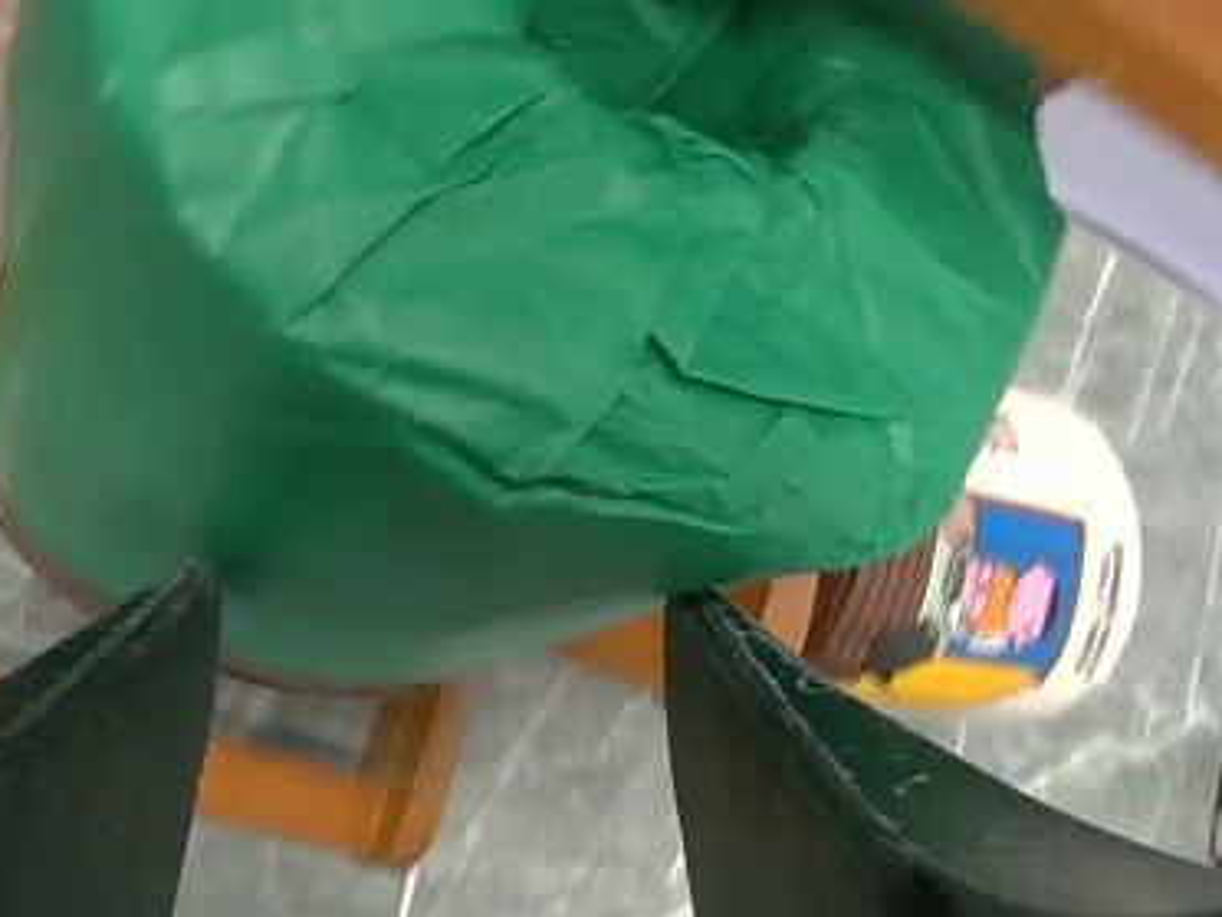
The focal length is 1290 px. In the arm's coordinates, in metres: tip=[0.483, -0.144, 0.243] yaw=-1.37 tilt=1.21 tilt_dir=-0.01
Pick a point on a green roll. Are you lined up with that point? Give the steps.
Green roll: at (527, 241)
Going straight down, the gripper lands at: (437, 608)
Error right in the image ≈ -0.018 m (as if seen from straight overhead; perspective puts the point's pixel right of the landing spot)
Error up in the image ≈ 0.022 m
Image right, in the arm's axes = (cos(yaw), sin(yaw)) = (cos(-1.37), sin(-1.37)) = (0.199, -0.980)
Image up, in the arm's axes = (-sin(yaw), cos(yaw)) = (0.980, 0.199)
Move = error right * image right + error up * image up = -0.018 * (0.199, -0.980) + 0.022 * (0.980, 0.199) = (0.018, 0.022) m
Target = tip + move = (0.483, -0.144) + (0.018, 0.022) = (0.501, -0.122) m
Length of the move = sqrt(0.018^2 + 0.022^2) = 0.028 m
Lined up (within 0.02 m)? 0.028 >= 0.02, so no
